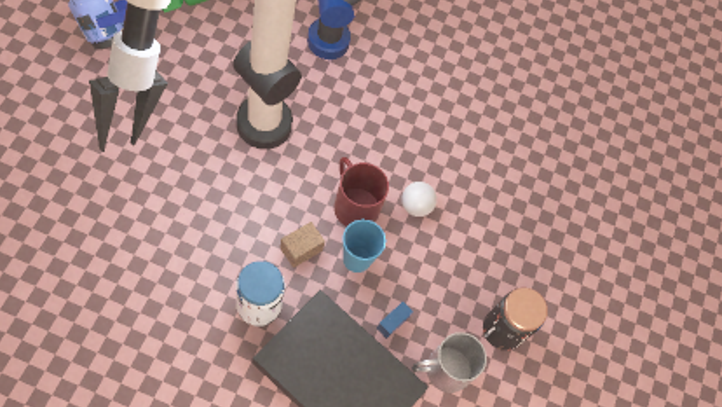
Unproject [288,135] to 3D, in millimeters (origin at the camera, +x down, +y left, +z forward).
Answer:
(-131, 139, 1543)

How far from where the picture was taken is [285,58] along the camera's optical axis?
133.2 centimetres

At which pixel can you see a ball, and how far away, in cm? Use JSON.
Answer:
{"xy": [419, 198], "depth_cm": 147.0}

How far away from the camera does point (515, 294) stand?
4.386 ft

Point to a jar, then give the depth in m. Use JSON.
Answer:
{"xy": [258, 292], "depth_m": 1.286}

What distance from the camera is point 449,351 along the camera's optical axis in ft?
4.641

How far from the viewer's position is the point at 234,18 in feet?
5.440

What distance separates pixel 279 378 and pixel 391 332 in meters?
0.214

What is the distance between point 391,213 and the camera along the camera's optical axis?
1519 mm

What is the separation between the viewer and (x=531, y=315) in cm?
132.5

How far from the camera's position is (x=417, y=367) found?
52.38 inches

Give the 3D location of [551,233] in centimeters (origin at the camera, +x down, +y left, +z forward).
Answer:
(5.9, -37.8, 155.0)

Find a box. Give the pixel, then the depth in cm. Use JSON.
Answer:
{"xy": [340, 376], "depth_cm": 133.4}

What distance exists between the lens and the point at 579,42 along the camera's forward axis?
69.36 inches
